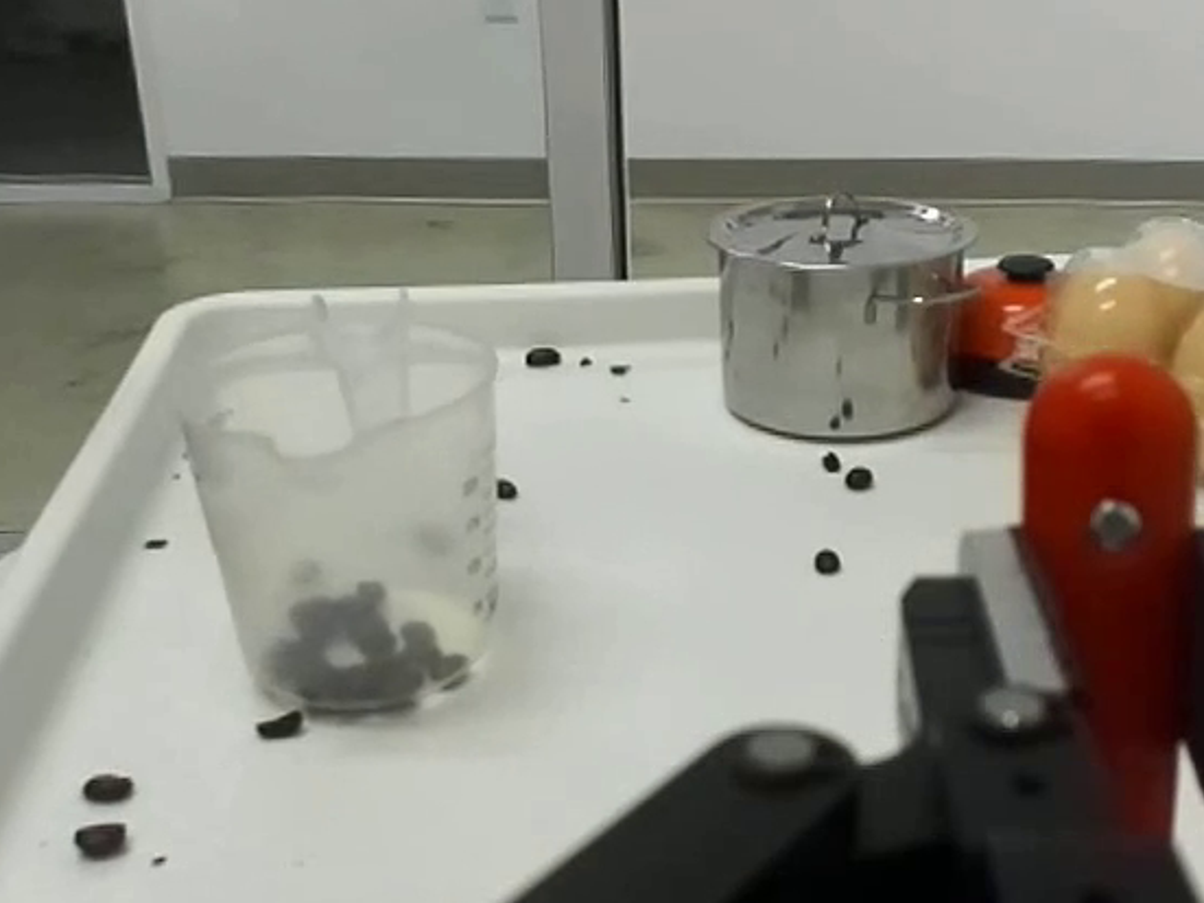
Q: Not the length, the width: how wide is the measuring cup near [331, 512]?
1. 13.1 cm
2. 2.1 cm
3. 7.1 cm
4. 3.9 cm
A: 3.
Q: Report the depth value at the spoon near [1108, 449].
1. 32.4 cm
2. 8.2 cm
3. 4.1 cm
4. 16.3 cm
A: 4.
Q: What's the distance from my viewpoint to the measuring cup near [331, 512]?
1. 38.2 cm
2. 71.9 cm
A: 1.
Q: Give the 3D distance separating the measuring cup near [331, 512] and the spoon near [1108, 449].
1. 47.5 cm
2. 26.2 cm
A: 2.
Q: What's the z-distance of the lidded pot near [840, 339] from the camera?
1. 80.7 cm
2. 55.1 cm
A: 2.
